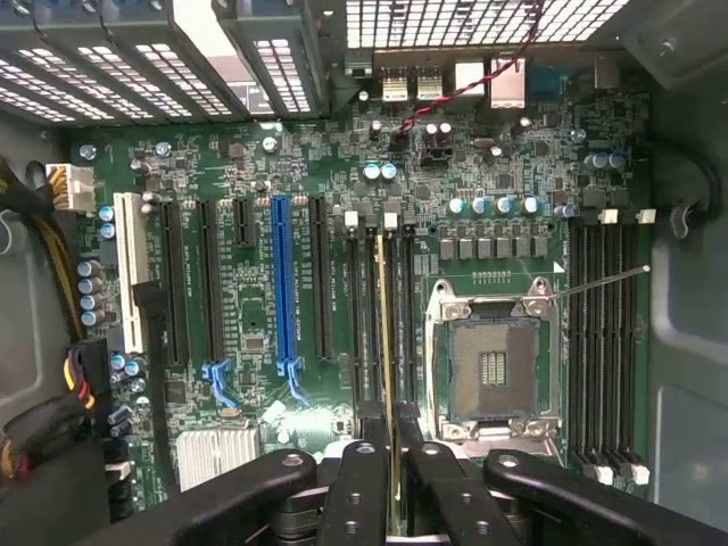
the spot at pixel x=402, y=397 z distance from camera (m) = 0.255
far object the spot at pixel x=629, y=393 vs the spot at pixel x=725, y=446 = spot at pixel x=629, y=393
the spot at pixel x=498, y=461 distance to camera (m) = 0.101
estimated depth of the spot at pixel x=156, y=71 (m) = 0.172
